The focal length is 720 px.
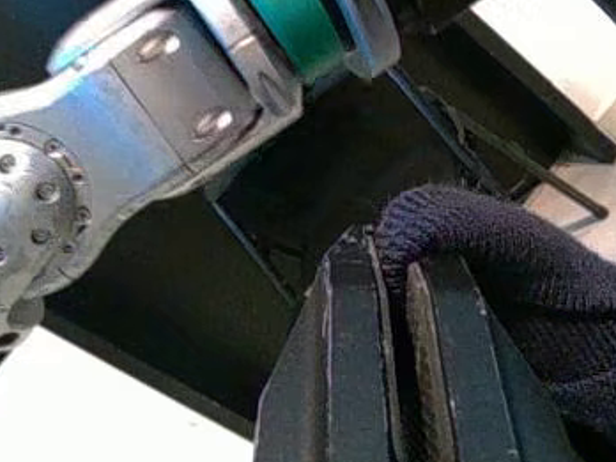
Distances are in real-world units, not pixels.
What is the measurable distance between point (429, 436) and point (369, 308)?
0.01 meters

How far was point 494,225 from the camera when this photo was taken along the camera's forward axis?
0.10 meters

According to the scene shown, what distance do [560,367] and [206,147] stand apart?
0.418 feet

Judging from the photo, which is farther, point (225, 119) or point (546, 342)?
point (225, 119)

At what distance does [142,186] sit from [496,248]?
0.435 ft

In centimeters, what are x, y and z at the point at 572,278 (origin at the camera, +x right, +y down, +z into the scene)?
(3.6, 0.6, 9.9)

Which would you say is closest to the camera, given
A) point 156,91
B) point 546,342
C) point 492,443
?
point 492,443

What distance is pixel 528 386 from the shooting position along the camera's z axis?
0.249ft

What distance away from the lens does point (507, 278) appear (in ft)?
0.32

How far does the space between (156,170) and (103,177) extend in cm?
1.5

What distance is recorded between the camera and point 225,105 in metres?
0.20

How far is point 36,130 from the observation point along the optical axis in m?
0.20

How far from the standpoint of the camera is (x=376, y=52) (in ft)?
0.64

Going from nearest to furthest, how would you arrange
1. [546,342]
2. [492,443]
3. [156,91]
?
1. [492,443]
2. [546,342]
3. [156,91]

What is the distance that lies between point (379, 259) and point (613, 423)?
3.7 cm

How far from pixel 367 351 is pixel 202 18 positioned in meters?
0.14

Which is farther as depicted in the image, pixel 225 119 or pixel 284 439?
pixel 225 119

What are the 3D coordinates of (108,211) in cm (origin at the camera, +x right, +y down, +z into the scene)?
(-5.8, -0.6, 20.9)

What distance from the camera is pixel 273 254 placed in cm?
103.6

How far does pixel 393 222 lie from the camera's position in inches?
3.73

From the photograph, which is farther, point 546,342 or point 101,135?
point 101,135

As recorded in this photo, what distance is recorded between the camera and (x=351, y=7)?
0.609 feet

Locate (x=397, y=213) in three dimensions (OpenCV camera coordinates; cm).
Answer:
(1.2, -0.3, 9.5)
